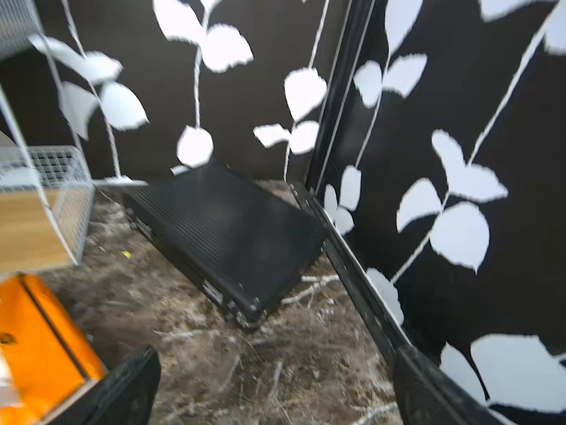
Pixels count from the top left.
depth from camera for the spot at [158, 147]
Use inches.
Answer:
Its depth is about 20.0 inches.
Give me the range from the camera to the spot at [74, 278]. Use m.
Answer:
Looks like 0.318 meters.
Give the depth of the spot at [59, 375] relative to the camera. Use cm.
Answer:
It's about 18.3 centimeters away.
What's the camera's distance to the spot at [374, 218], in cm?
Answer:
It's about 46.8 centimeters away.
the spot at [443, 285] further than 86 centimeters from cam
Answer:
No
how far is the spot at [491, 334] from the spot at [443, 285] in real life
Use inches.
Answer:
Roughly 2.8 inches.
